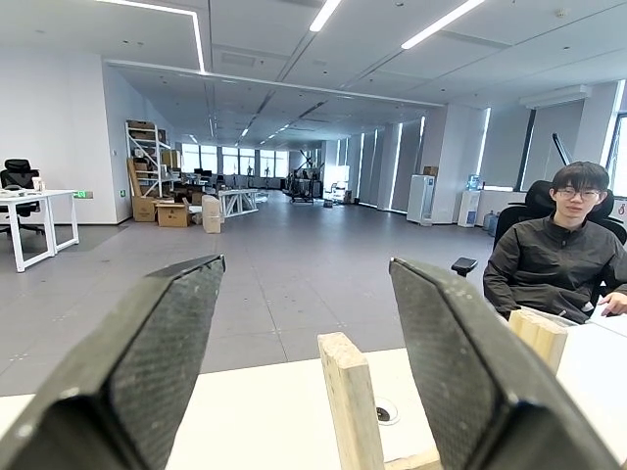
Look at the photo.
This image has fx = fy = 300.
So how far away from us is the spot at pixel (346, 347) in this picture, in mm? I'd estimate 171 mm.
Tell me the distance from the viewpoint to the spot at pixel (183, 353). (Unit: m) I'd estimate 0.073 m.
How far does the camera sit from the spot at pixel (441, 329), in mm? Its depth is about 66 mm.
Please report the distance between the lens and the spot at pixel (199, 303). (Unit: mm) Its depth is about 82 mm.
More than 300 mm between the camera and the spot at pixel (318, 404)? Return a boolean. true
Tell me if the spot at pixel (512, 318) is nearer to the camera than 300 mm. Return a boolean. true
